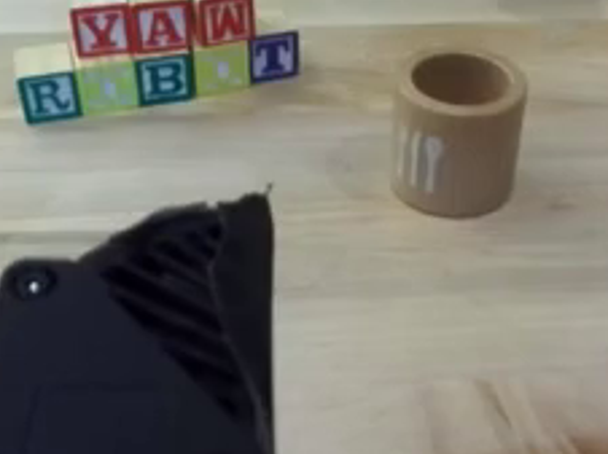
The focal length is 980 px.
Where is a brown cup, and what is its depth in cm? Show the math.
Position in the image: (464, 84)
Opposite edges: (443, 213), (467, 51)
Apparent span = sqrt((467 - 443)^2 + (213 - 51)^2) = 164 px
Real span: about 7.7 cm
Distance = focal length * real span / apparent span = 980 * 7.7 / 164 = 46.0 cm
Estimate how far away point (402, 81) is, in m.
0.438
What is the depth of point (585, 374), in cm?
37.5
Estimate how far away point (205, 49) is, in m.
0.518
